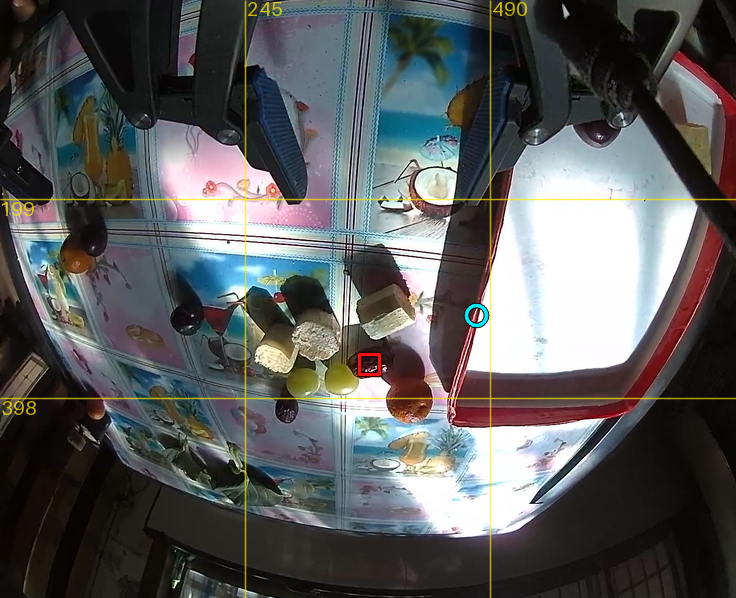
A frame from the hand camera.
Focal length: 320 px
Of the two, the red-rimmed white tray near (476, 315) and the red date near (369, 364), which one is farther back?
the red date
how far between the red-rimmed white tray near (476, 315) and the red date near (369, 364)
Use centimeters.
approx. 8.4 centimeters
